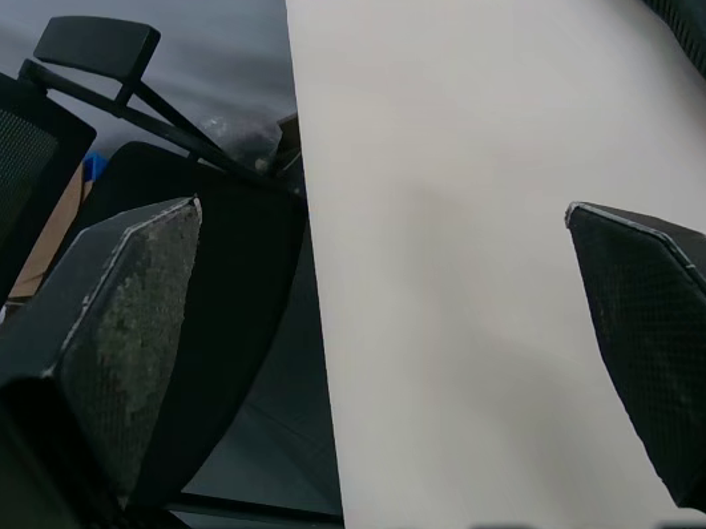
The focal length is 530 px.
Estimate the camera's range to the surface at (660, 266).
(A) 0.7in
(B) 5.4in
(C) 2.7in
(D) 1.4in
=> C
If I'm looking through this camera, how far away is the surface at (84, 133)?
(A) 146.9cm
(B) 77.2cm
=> B
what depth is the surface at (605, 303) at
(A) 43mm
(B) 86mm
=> B
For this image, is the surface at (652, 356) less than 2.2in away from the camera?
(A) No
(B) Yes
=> A
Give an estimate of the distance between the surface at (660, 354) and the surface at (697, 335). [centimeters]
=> 0.8cm
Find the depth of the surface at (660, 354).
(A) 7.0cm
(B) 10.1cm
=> A
